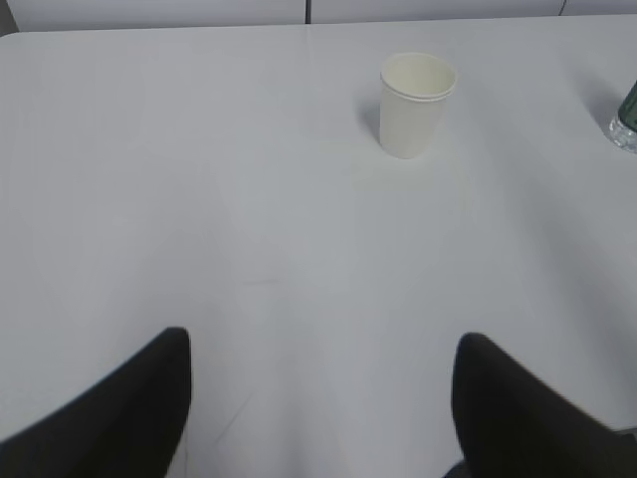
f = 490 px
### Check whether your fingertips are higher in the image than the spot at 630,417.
Yes.

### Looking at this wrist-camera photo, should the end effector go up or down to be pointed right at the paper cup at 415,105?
Needs to go up.

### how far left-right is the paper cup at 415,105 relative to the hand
Should be 8.3 centimetres right.

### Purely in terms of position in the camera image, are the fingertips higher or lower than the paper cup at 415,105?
In the camera image, the fingertips appear lower than the paper cup at 415,105.

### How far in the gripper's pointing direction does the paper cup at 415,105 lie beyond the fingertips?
35.5 centimetres from the fingertips.

